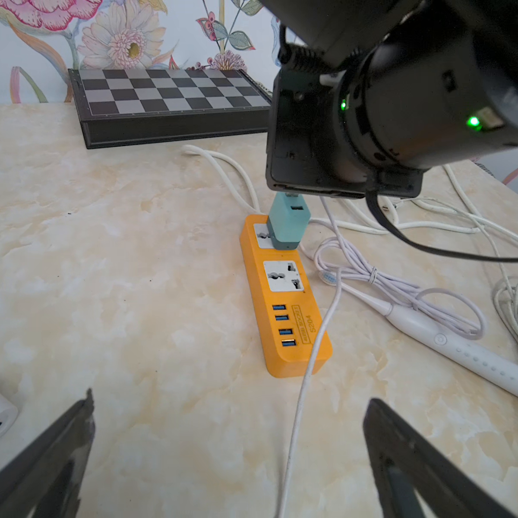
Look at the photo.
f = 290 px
Q: A scan reads the image's pixels row by row starting from the top. Which does it reach first, the teal adapter or the power strip?
A: the teal adapter
Q: If the gripper slid straight sideways into the teal adapter, which side of the teal adapter, as the camera sees it, would not take the hit, right or left?
A: right
